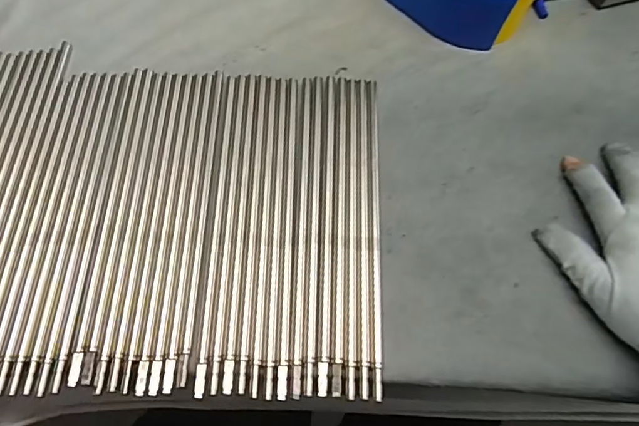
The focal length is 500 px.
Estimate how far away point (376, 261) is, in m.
0.339
